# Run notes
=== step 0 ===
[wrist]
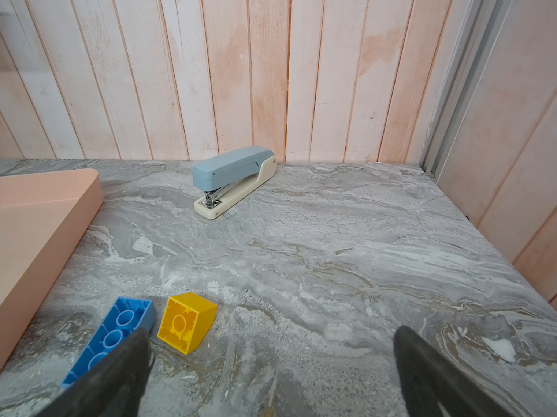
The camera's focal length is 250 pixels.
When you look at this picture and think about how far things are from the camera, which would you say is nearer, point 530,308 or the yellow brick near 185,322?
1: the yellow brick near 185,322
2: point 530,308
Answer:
1
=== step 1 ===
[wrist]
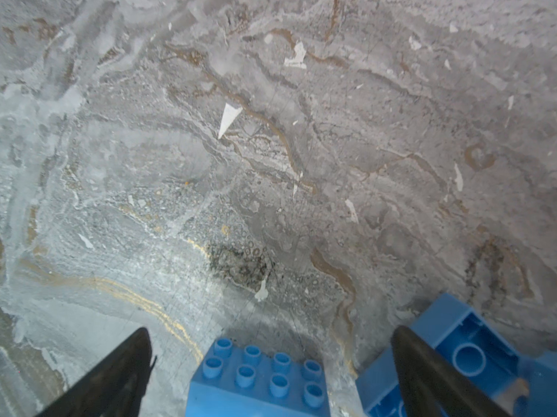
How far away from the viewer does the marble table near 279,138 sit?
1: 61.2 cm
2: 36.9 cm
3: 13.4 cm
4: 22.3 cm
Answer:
3
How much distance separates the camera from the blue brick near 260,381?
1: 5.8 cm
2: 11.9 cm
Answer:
2
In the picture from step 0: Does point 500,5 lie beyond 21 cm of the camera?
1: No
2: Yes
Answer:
2
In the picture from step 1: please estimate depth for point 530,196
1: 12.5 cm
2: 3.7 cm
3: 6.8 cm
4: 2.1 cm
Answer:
1
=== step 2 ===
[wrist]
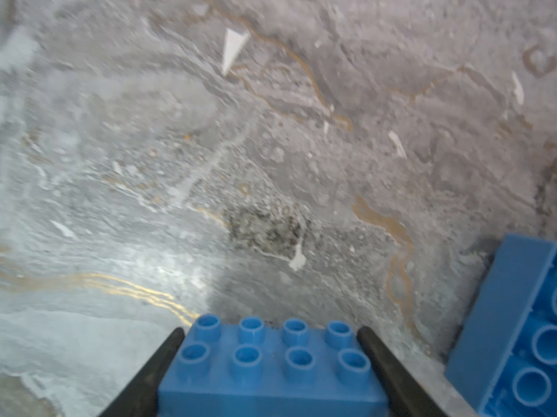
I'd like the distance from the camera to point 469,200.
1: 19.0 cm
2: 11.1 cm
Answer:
2
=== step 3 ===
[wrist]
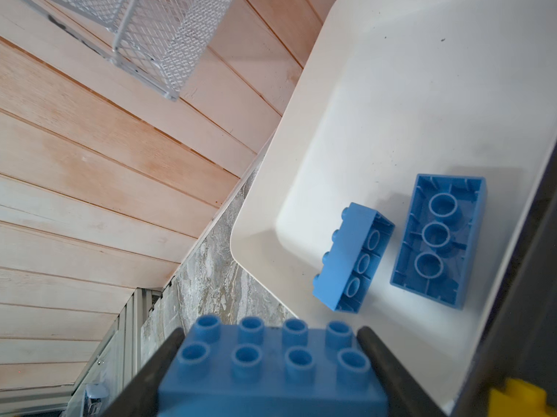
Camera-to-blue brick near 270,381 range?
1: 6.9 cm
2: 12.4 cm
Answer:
1
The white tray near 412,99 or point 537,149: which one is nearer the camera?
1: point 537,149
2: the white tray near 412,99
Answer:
1
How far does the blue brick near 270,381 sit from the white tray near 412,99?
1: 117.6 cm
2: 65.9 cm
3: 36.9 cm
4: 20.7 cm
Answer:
4
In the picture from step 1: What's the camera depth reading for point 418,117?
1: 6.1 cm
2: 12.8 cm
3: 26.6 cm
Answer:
2
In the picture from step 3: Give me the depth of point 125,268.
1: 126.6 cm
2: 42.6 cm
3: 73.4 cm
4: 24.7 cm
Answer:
2
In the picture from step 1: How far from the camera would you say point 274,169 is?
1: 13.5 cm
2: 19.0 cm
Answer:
1
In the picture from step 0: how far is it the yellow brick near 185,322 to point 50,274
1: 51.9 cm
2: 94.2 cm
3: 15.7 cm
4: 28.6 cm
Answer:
3
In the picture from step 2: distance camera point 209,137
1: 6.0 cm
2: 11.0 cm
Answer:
2
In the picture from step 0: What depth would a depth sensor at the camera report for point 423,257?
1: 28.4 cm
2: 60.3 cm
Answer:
1
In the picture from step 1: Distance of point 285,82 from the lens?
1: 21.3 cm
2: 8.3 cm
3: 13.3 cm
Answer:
3
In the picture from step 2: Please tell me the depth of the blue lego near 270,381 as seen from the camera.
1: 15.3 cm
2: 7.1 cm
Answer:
2
